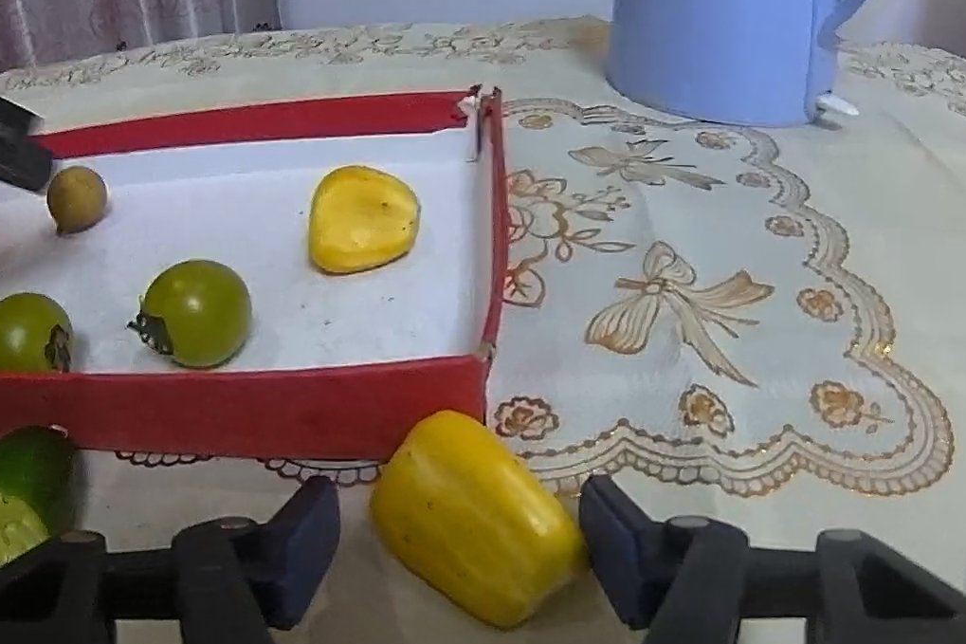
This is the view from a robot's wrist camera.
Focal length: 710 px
The breadth of the yellow wedge at [362, 216] is about 4.0 cm.
Measured point to point, the tablecloth at [903, 285] and the small brownish-yellow round fruit at [77, 198] are 35.1 cm apart.
